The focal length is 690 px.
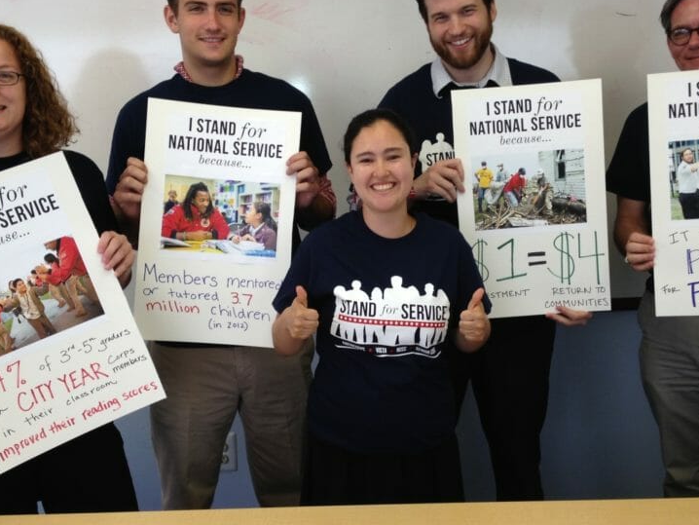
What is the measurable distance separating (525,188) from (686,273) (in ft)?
1.53

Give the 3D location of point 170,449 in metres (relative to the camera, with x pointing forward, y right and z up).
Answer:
(2.03, -0.52, -0.54)

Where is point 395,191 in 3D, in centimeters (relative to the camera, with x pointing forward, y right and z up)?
(168, 11, 17)

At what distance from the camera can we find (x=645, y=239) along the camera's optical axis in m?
1.79

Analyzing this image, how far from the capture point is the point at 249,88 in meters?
1.96

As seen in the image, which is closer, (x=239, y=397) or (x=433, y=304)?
(x=433, y=304)

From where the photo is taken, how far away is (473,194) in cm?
187

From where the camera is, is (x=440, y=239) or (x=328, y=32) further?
(x=328, y=32)

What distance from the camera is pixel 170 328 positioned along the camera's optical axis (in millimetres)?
1875

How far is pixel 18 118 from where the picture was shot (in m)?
1.61

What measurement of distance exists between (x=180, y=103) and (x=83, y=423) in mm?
830

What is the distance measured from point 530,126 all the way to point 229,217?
2.75 ft

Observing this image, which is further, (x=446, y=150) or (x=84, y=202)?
(x=446, y=150)

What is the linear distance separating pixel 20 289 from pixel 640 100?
213 centimetres

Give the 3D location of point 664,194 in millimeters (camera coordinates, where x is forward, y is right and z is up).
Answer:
(1786, 818, 177)

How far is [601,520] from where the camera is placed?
1.23 m

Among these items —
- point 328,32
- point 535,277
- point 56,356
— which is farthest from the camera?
point 328,32

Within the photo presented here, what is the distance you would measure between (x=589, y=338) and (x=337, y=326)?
137 centimetres

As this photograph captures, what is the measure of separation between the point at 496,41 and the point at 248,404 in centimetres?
152

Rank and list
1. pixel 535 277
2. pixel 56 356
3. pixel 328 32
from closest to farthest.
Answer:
pixel 56 356
pixel 535 277
pixel 328 32

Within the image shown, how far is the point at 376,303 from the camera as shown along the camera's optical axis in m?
1.62

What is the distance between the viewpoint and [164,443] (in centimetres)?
204

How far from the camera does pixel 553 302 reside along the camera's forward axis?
189 centimetres
